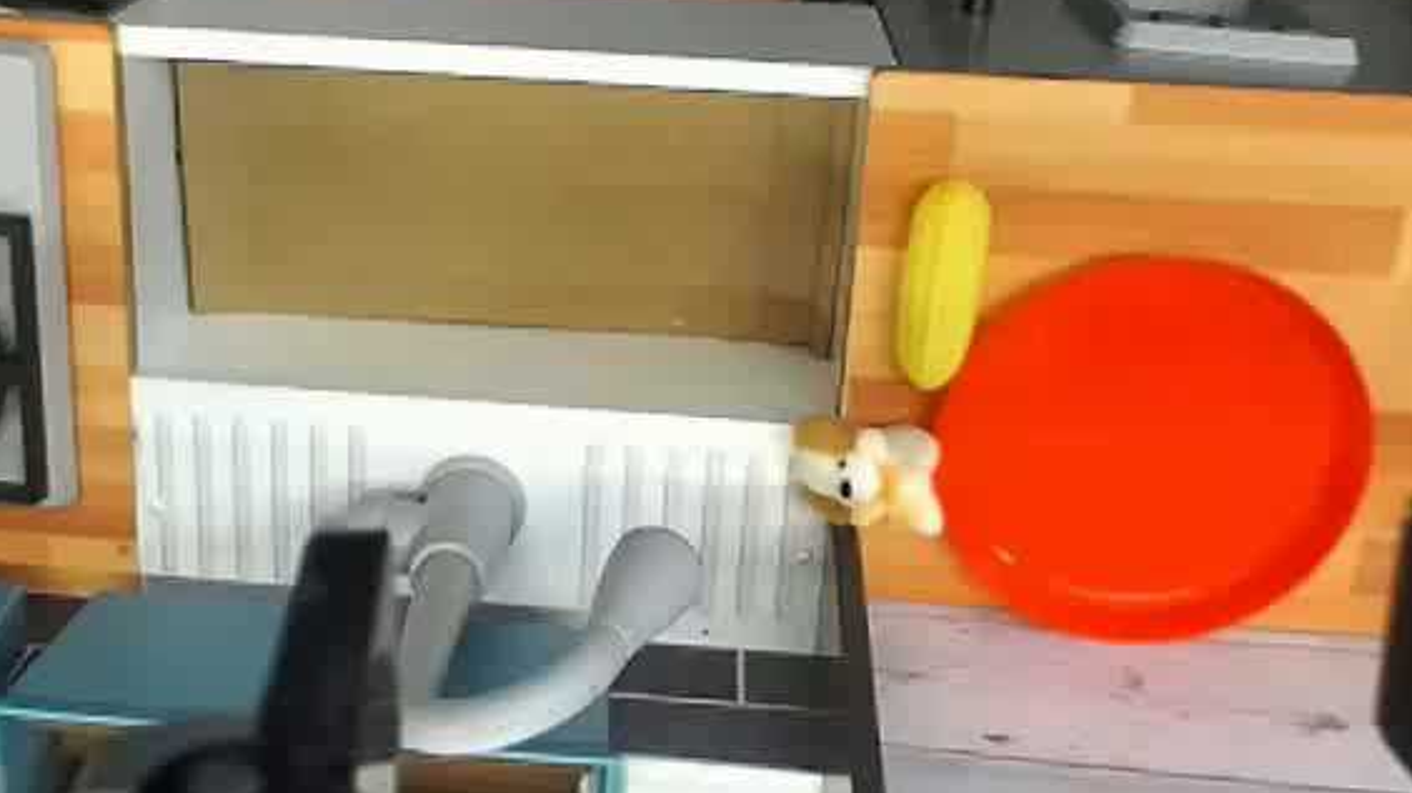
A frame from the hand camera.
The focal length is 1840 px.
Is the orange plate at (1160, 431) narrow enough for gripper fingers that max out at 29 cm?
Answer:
Yes.
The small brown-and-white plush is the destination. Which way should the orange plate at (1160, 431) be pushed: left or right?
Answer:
Left.
